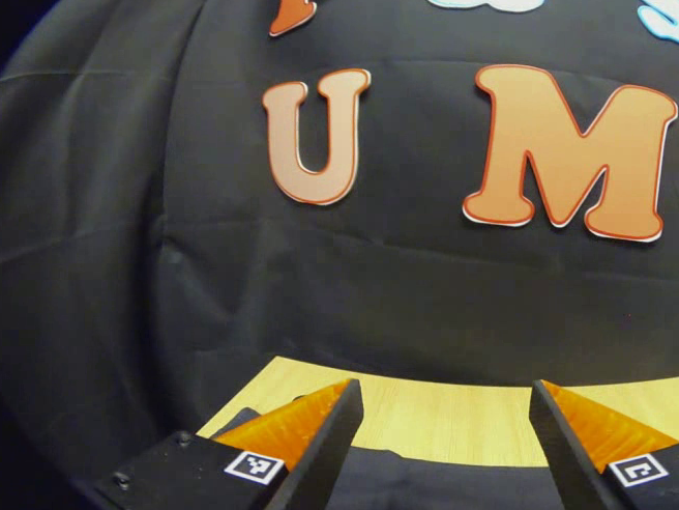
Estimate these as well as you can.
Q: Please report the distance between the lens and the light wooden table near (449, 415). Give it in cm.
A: 55.3 cm
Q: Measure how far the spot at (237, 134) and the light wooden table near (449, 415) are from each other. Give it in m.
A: 0.832 m
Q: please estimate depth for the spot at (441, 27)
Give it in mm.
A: 449 mm
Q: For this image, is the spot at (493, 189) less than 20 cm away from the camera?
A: No
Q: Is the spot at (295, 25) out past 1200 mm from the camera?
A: No
